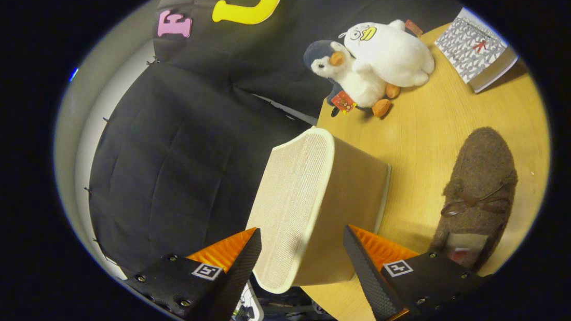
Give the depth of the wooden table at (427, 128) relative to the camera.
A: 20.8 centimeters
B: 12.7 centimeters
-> A
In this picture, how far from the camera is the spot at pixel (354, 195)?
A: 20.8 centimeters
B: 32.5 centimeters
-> A
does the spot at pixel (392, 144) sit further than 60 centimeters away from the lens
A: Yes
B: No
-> B
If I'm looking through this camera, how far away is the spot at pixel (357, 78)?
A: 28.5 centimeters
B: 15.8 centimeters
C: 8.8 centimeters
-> A
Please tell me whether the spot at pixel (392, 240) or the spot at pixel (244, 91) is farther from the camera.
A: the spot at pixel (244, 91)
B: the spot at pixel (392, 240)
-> A
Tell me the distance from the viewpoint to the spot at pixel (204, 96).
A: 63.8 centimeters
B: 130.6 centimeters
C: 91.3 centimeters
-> C
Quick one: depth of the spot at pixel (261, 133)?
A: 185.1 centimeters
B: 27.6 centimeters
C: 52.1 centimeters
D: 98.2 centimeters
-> D
